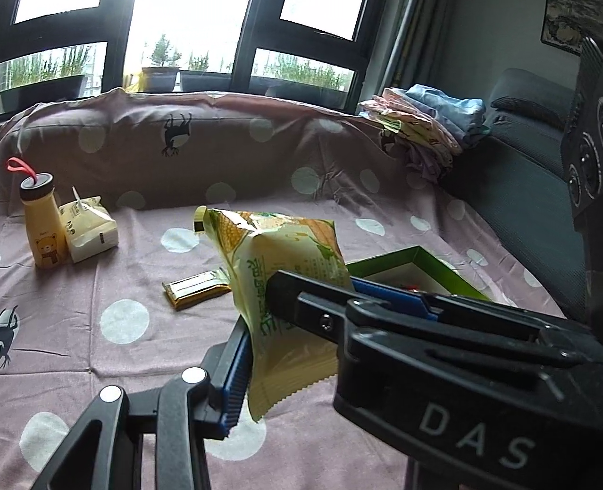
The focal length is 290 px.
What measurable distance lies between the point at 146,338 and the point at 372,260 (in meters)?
0.314

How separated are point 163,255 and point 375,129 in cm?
67.1

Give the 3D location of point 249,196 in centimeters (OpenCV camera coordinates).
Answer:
(-11.6, -10.9, 63.6)

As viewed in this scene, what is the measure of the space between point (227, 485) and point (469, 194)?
0.938m

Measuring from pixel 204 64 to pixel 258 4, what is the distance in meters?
0.373

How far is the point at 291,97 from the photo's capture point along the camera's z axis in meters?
1.372

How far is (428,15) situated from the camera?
3.315ft

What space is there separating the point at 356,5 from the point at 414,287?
150.8cm

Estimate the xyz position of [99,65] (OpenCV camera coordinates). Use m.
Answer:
(-0.844, -0.743, 0.804)

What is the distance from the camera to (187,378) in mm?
75

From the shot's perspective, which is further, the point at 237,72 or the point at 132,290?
the point at 237,72

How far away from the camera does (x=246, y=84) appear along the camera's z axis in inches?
45.73

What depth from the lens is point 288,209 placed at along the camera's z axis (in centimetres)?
61.6

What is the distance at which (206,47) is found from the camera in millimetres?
1043

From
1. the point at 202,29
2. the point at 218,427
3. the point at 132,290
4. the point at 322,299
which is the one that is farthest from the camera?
the point at 202,29

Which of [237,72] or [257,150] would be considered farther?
[237,72]

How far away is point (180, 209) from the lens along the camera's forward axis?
545 mm

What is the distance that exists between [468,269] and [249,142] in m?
0.588

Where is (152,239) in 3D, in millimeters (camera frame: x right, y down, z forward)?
(-251, -10, 443)

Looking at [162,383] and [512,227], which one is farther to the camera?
[512,227]

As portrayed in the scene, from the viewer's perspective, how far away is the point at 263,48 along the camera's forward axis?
3.554 ft

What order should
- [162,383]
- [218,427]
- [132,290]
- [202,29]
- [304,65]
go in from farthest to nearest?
1. [304,65]
2. [202,29]
3. [132,290]
4. [162,383]
5. [218,427]

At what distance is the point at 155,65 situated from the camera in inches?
38.73
